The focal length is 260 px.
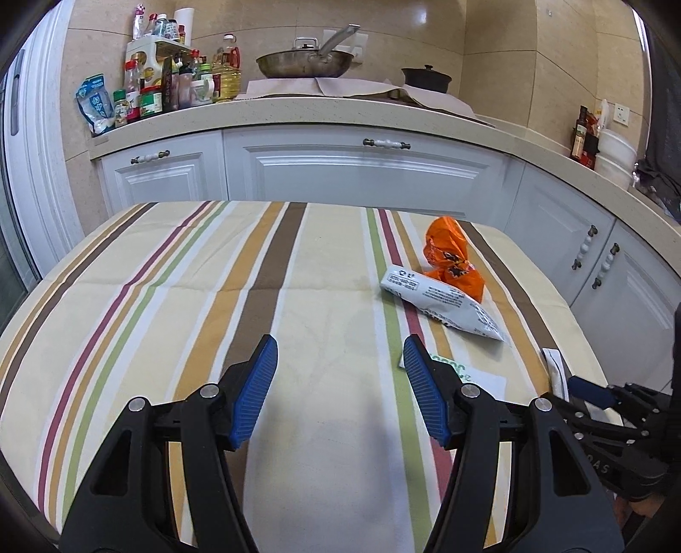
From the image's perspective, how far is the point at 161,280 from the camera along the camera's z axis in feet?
0.80

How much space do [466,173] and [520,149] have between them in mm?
194

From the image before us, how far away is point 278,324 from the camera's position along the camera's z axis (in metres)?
0.21

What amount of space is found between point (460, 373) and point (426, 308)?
7.0cm

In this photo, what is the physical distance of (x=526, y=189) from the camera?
23.34 inches

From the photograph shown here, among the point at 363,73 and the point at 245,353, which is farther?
the point at 363,73

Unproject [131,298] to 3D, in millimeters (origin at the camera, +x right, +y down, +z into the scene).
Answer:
(-227, 26, 215)

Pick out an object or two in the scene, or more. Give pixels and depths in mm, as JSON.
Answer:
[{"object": "pan", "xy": [304, 62], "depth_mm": 558}, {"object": "orange crumpled bag", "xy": [453, 260], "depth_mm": 241}, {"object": "grey printed wrapper", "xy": [443, 302], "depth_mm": 215}]

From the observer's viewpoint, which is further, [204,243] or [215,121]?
[215,121]

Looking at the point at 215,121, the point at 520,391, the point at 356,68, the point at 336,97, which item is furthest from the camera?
the point at 356,68

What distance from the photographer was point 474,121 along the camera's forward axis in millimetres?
545

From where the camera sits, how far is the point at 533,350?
19.8cm

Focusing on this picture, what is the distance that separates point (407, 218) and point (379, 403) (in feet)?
1.01

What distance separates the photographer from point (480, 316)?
0.20 m

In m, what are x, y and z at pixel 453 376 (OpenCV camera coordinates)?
(0.040, 0.036, 0.083)

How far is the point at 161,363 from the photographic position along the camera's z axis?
0.17m

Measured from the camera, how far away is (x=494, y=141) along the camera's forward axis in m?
0.57

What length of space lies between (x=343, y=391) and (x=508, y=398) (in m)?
0.13
